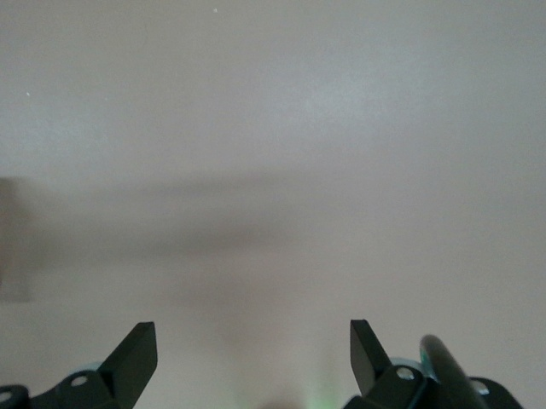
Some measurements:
- Does the point at <303, 36> lie farther from the camera than the point at <175, 253>?
- no
- How far are the point at <368, 253> and the point at <522, 72> from each other?
- Somewhere around 396 mm.
- Depth to the point at <368, 253>, please.
- The point at <368, 253> sits about 615 mm away.
- how far away is the point at <188, 325> from the camera in this shot
- Roughly 661 mm.
- Where along the depth axis is the point at <387, 185>, counting from the camera?
- About 587 mm.
